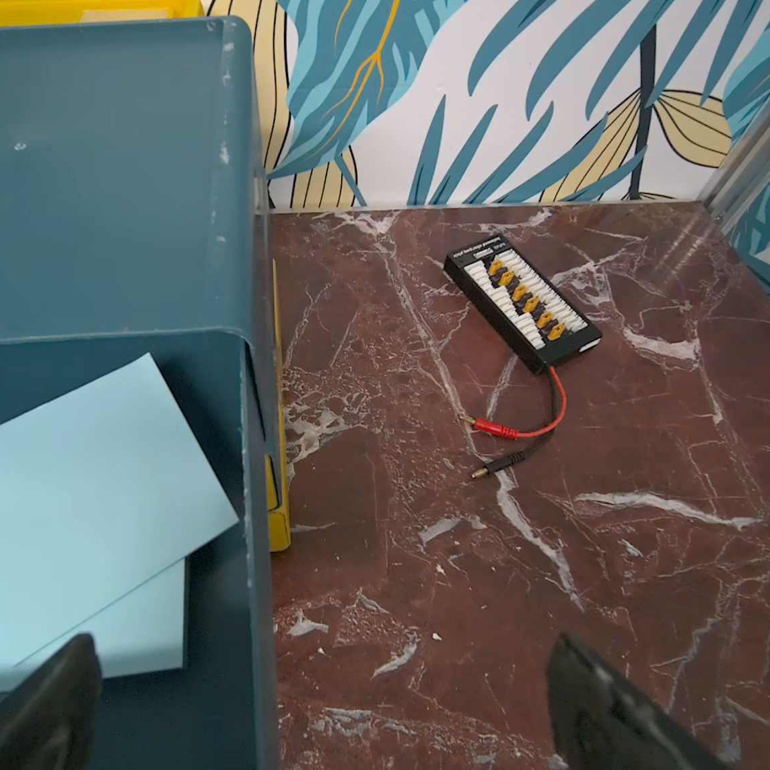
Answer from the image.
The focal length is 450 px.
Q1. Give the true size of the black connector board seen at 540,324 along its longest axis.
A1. About 5.6 inches

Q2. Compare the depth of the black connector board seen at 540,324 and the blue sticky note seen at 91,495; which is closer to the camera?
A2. The blue sticky note

